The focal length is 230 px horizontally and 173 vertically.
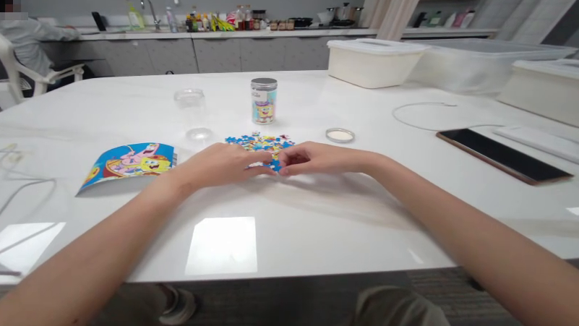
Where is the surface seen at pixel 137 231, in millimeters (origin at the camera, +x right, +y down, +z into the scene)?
(-153, 90, 222)

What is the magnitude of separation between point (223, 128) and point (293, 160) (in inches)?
7.82

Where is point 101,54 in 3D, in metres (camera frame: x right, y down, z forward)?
(-1.635, -1.234, 1.538)

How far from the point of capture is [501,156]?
44.2 cm

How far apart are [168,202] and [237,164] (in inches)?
3.81

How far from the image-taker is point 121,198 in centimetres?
29.5

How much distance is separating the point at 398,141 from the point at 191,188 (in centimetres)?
39.6

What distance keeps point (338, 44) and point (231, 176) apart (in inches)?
29.98

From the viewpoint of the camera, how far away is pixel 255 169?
1.060 feet

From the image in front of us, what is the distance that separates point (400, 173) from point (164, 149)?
35.0 centimetres

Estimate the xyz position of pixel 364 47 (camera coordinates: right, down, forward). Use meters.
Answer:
(0.232, -0.474, 0.673)

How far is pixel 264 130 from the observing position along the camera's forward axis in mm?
471

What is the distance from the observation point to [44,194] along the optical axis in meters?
0.284

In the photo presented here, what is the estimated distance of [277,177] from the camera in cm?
35.0

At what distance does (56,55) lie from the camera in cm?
136.9

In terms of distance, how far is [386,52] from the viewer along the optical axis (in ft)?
2.044

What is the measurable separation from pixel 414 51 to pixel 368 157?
0.581 meters

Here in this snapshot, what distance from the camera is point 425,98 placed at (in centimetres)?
66.7
